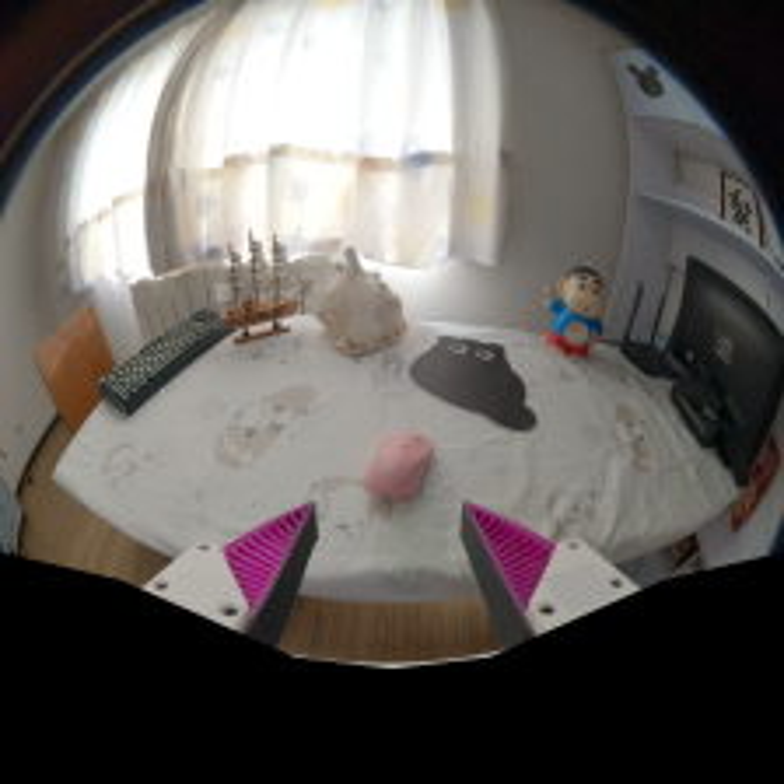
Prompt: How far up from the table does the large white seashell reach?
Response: about 138 millimeters

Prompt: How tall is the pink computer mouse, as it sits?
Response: about 36 millimeters

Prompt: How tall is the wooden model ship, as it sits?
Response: about 187 millimeters

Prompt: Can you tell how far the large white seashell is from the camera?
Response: about 570 millimeters

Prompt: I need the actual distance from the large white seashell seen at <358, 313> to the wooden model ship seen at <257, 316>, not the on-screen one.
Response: about 222 millimeters

